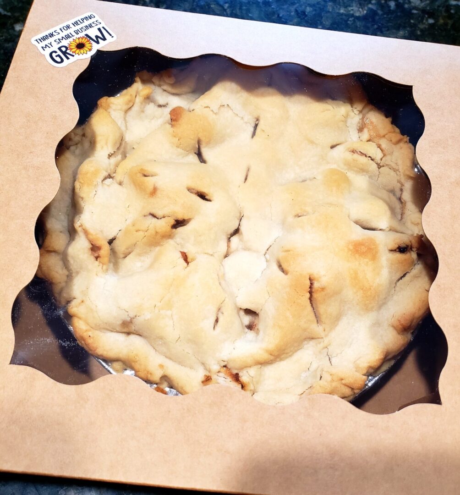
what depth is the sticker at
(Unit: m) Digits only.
0.465
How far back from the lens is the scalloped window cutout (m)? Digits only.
0.473
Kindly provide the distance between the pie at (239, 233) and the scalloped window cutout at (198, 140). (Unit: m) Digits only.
0.064
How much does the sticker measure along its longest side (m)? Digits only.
0.044
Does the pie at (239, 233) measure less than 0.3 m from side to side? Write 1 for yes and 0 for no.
1
